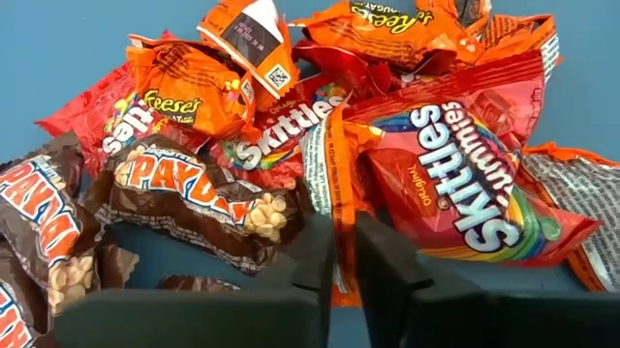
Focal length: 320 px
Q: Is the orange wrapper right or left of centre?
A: left
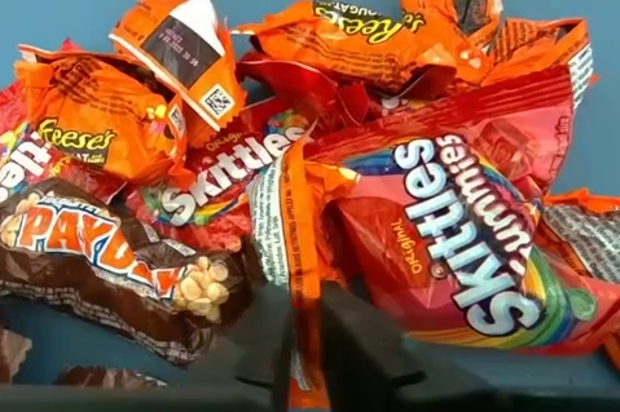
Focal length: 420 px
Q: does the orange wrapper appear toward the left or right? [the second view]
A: left
